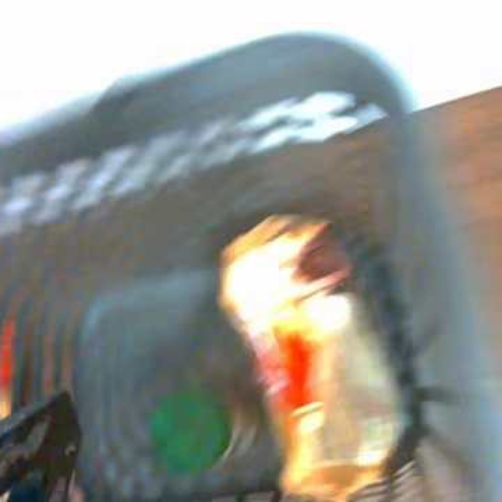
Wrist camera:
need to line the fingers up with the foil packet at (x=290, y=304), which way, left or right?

left

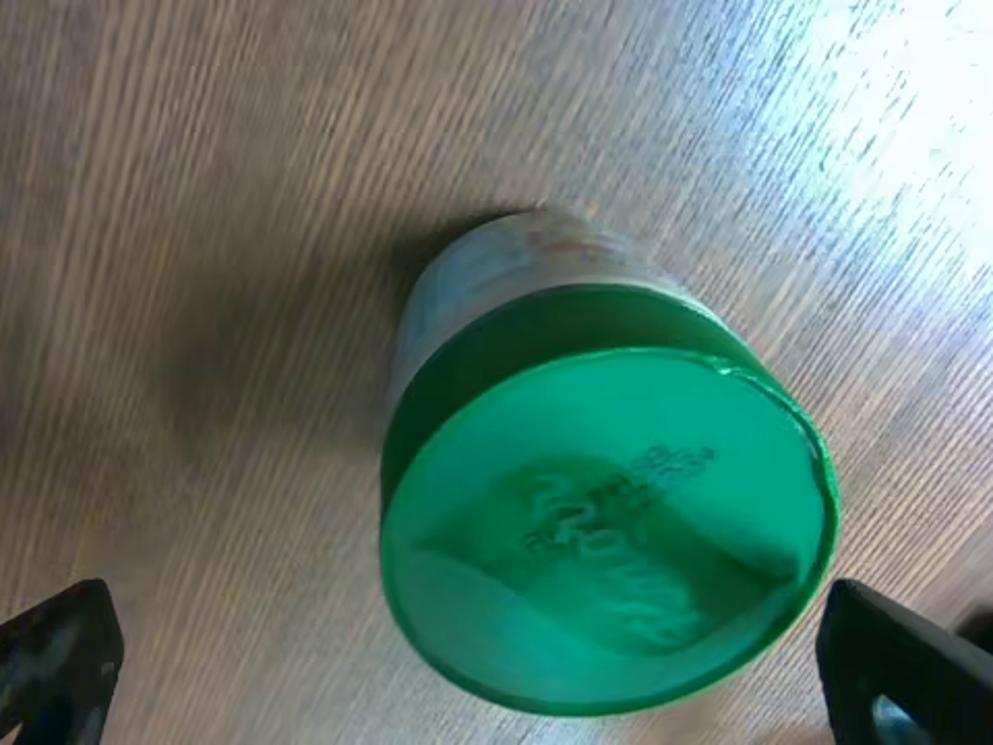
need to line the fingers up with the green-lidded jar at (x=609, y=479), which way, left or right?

right

